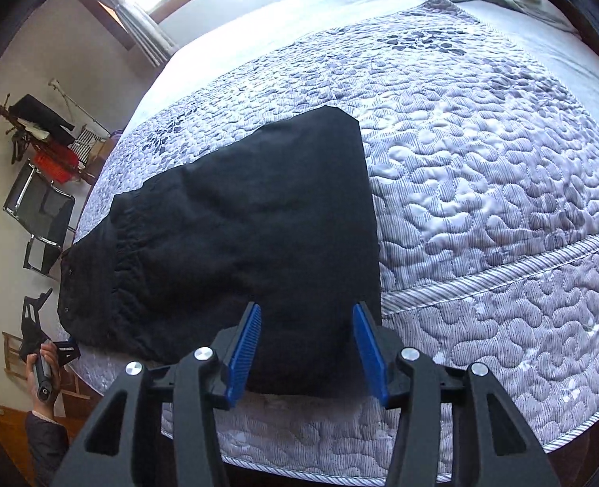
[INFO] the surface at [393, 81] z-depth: 27.2 centimeters
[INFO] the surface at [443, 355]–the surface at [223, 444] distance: 23.3 centimeters
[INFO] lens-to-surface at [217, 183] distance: 20.4 centimeters
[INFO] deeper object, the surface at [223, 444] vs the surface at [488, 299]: the surface at [223, 444]
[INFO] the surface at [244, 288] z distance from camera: 16.6 centimeters
